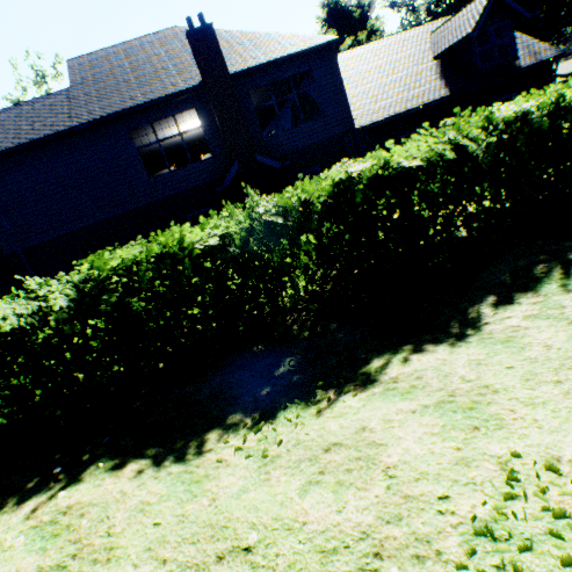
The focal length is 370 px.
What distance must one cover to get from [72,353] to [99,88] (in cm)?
1388

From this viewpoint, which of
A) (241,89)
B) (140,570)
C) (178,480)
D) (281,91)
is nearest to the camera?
(140,570)

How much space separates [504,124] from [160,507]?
322 inches

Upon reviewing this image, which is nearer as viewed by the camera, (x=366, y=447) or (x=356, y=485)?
(x=356, y=485)

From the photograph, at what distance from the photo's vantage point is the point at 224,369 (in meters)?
6.25

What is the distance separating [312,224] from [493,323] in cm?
308

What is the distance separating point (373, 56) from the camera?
20.0 metres

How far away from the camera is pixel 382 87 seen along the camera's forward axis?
59.1ft

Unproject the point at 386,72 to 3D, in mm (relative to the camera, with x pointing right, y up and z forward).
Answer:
(4849, 10419, 18825)

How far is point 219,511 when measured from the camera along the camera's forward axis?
3.48m

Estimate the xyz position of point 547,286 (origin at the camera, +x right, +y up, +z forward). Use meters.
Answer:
(3.59, -0.01, 5.42)

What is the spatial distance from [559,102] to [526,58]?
13872 mm

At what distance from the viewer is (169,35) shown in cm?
1785

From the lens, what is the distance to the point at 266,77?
15.2 m

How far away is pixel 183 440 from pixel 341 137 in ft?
48.5

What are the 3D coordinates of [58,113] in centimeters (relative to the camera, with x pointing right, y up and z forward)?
(-905, 684, 1428)

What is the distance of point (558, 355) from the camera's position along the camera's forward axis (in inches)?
164

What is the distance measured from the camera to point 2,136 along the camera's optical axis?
13.6m

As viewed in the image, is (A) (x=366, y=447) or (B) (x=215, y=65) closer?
(A) (x=366, y=447)

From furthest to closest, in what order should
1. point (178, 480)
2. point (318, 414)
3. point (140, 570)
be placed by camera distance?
point (318, 414) → point (178, 480) → point (140, 570)

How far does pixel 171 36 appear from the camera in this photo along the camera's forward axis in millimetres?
17746

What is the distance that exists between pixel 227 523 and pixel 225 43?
1847 cm

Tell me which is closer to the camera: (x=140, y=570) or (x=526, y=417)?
(x=140, y=570)
